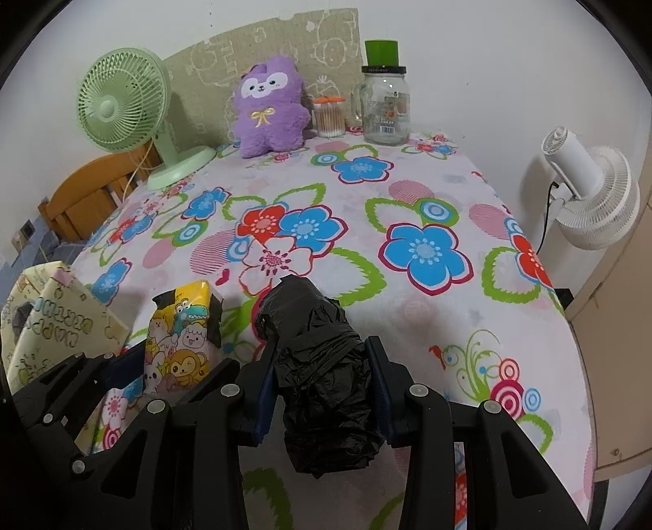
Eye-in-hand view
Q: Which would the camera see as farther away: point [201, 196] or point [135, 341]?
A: point [201, 196]
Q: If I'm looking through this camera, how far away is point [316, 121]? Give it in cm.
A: 40.8
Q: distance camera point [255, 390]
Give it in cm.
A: 7.7
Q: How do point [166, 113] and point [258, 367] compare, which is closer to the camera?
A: point [258, 367]
